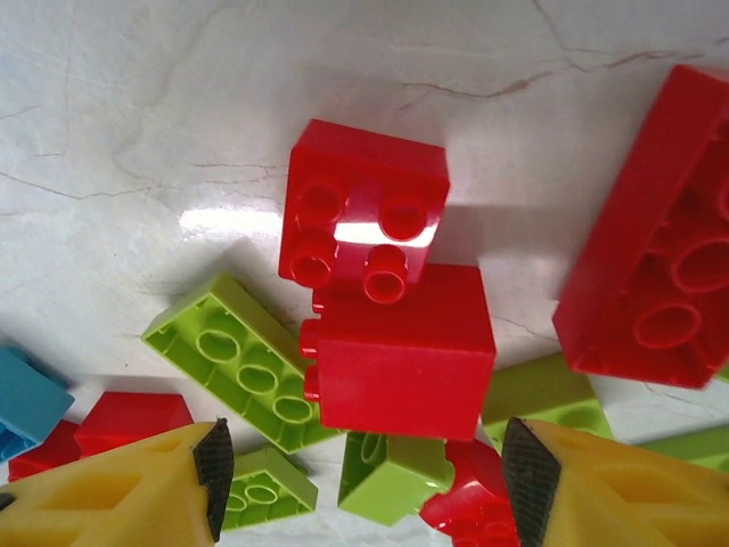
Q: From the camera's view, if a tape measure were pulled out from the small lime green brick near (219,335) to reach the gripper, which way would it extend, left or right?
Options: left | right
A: right
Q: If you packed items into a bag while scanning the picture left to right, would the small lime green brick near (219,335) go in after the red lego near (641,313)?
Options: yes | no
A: no
